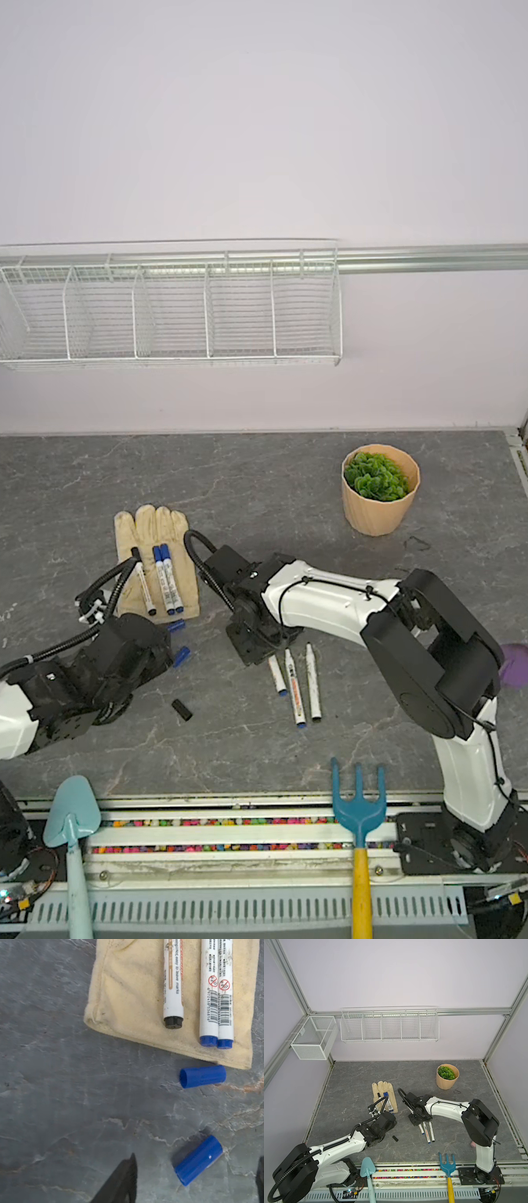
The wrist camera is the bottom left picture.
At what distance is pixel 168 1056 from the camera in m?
0.16

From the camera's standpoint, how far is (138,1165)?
155mm

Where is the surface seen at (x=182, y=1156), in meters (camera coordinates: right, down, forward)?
(0.037, 0.056, 0.160)

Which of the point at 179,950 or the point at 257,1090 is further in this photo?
the point at 257,1090

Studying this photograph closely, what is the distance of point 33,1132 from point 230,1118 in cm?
13.1

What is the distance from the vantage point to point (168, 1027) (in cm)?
15.4

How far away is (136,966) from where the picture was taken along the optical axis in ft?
0.52

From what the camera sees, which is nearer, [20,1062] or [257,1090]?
[20,1062]

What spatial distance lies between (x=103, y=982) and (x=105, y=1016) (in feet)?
0.07

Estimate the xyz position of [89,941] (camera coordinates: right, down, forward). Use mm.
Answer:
(-28, -85, 161)

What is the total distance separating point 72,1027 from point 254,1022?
150mm

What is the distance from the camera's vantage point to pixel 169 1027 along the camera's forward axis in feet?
0.50

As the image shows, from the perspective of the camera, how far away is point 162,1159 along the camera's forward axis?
0.518ft

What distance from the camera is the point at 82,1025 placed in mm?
155

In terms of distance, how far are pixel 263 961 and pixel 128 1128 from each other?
19.2 centimetres

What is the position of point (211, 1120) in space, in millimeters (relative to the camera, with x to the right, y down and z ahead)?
(61, 36, 166)

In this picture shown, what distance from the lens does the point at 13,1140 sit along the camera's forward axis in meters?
0.14

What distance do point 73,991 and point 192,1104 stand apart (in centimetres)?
11.0

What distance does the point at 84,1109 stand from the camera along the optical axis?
152 millimetres

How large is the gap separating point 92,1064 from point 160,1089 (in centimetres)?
4.8
